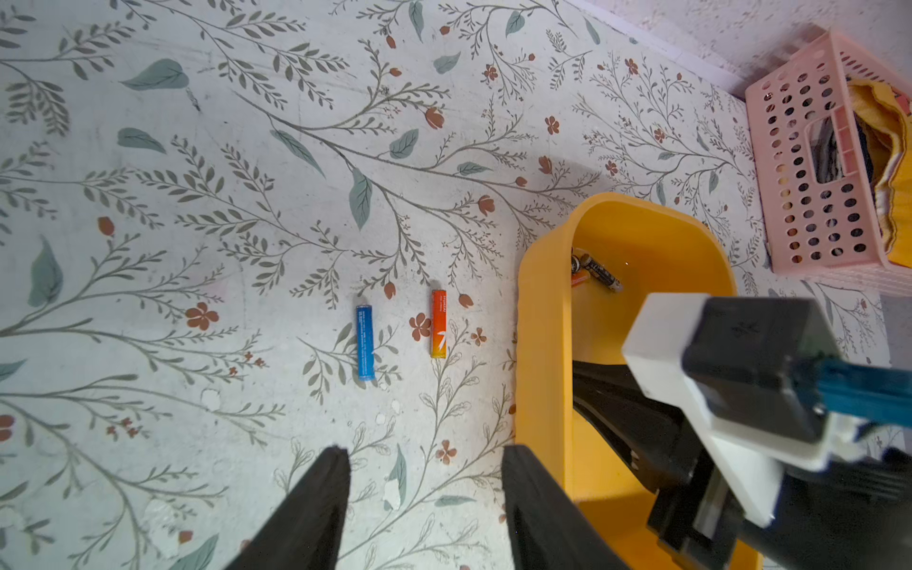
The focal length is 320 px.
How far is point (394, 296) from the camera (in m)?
0.214
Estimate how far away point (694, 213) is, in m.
0.327
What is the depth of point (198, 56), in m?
0.193
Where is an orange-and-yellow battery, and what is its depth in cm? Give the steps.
Pixel: (438, 303)
Opposite edges: (438, 357), (439, 290)
Apparent size = sqrt((439 - 438)**2 + (357 - 290)**2) = 67 px
Real size ~ 4.2 cm
Depth = focal length * real size / apparent size = 320 * 4.2 / 67 = 20.1 cm
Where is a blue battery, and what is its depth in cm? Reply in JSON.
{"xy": [365, 315], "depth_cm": 19.6}
